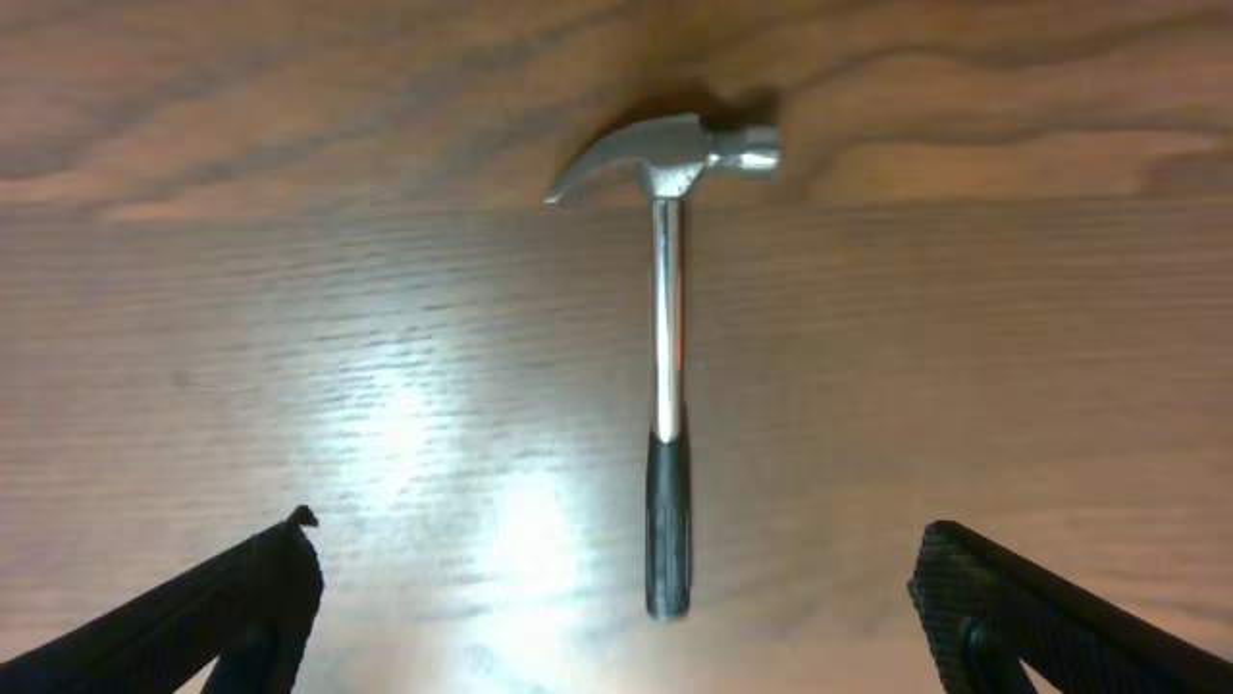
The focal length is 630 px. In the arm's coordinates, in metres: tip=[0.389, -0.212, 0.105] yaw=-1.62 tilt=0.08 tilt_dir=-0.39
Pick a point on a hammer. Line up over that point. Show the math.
Hammer: pixel (675, 151)
Going straight down, the gripper lands at: (602, 326)
Gap right in the image: about 0.020 m
Gap up in the image: about 0.056 m
Image right, in the arm's axes = (cos(yaw), sin(yaw)) = (cos(-1.62), sin(-1.62)) = (-0.049, -0.999)
Image up, in the arm's axes = (-sin(yaw), cos(yaw)) = (0.999, -0.049)
Move = gap right * image right + gap up * image up = 0.020 * (-0.049, -0.999) + 0.056 * (0.999, -0.049) = (0.055, -0.023) m
Target = tip + move = (0.389, -0.212) + (0.055, -0.023) = (0.444, -0.235) m
Length of the move = sqrt(0.055^2 + (-0.023)^2) = 0.060 m
Already lined up (within 0.02 m)? 0.060 >= 0.02, so no
